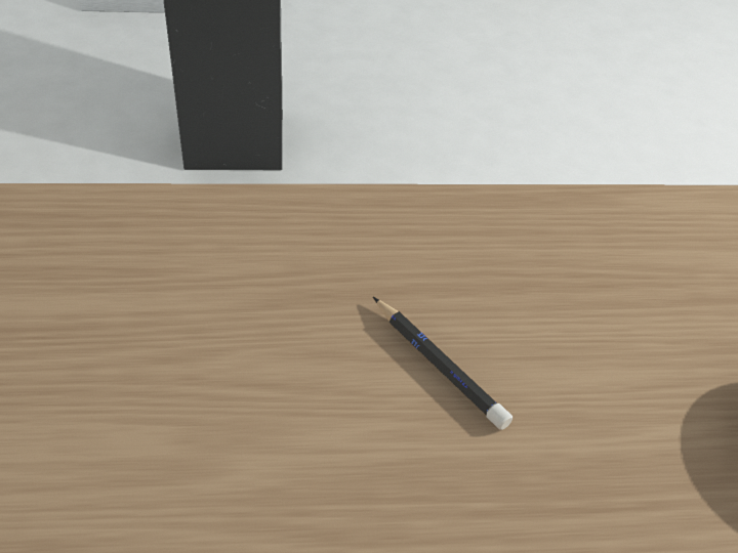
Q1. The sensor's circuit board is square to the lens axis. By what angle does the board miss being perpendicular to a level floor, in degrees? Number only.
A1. 45

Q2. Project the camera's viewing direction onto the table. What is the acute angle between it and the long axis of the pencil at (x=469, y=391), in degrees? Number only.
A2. 42

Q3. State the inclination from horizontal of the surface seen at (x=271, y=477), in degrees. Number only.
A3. 0

